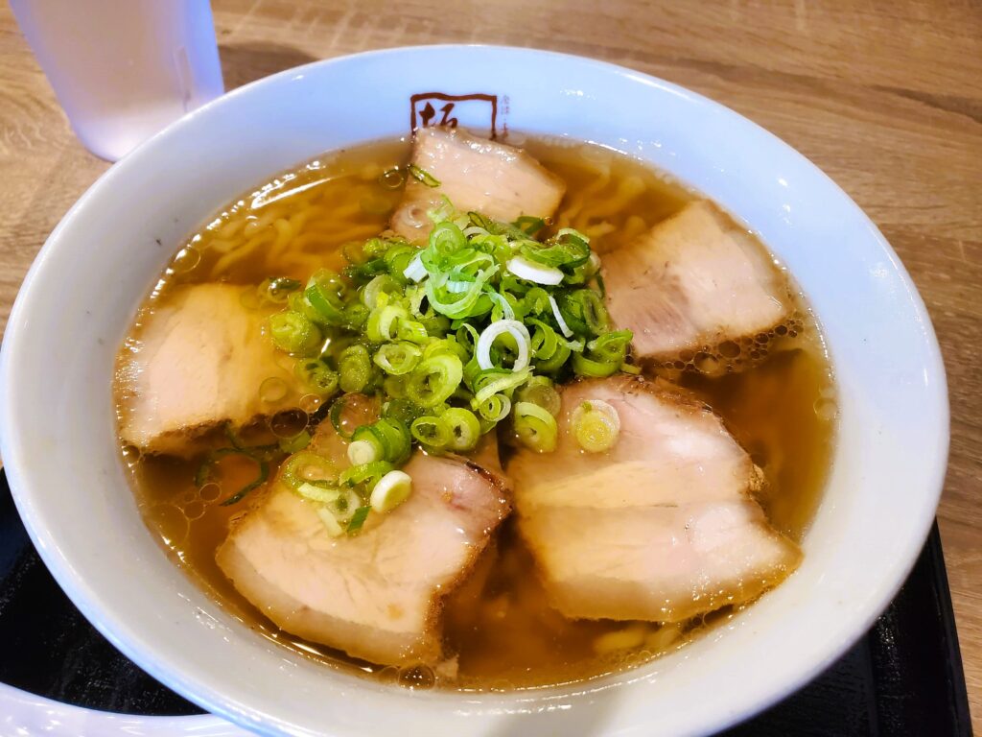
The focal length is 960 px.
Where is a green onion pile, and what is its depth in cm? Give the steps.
Pixel: (446, 350)
Edges: (287, 462), (599, 276)
Size in pixels = sqrt((599 - 287)^2 + (462 - 276)^2) = 363 px
Actual size ≈ 8.0 cm
Depth = focal length * actual size / size in pixels = 960 * 8.0 / 363 = 21.2 cm
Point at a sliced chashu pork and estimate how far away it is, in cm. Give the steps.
Pixel: (371, 563)
Edges: (242, 592), (506, 512)
Size in pixels = sqrt((506 - 242)^2 + (592 - 512)^2) = 276 px
Actual size ≈ 5.6 cm
Depth = focal length * actual size / size in pixels = 960 * 5.6 / 276 = 19.5 cm
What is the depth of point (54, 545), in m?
0.17
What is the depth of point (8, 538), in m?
0.21
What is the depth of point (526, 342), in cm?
20.6
